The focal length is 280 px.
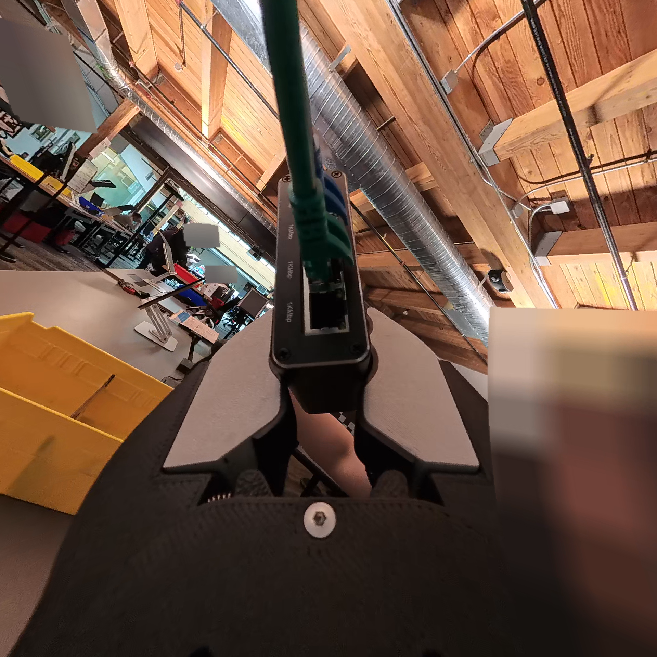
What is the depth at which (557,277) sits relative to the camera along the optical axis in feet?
10.45

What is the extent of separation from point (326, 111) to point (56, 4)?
5.79 m

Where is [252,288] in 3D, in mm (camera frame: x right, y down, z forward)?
(-874, -453, 3163)

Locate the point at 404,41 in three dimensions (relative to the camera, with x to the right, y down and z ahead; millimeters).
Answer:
(517, -1951, 1872)

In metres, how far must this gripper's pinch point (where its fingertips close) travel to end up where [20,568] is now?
0.36

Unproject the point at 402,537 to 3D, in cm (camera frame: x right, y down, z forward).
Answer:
(1.3, 3.6, 4.8)

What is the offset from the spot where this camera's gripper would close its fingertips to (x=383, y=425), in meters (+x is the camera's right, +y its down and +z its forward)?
(0.015, 0.034, -0.073)

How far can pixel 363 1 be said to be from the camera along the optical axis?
1.73 meters

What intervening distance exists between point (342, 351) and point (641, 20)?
271.3cm

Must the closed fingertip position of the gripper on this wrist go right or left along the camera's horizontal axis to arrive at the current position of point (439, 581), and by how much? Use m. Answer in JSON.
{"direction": "right", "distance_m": 0.018}

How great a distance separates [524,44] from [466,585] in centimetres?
288.4

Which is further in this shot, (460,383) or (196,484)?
(460,383)

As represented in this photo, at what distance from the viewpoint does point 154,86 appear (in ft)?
16.00

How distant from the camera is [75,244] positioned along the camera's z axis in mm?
4911

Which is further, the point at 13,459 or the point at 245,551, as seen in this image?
the point at 13,459

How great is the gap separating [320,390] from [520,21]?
2790mm

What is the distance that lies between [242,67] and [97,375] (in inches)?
186.72

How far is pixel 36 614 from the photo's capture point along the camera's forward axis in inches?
1.70

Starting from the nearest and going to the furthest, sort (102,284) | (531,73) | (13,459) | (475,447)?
(475,447) < (13,459) < (102,284) < (531,73)

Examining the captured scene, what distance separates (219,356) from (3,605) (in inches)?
12.83

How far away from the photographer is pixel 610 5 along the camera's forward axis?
4.866ft

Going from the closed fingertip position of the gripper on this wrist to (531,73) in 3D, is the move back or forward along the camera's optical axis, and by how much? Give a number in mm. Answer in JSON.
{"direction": "forward", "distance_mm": 1760}

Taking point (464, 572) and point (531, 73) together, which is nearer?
point (464, 572)

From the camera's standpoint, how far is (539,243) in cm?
284.2

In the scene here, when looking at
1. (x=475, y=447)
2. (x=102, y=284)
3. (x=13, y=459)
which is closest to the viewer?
(x=475, y=447)

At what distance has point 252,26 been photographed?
6.350 feet

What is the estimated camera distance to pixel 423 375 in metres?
0.09
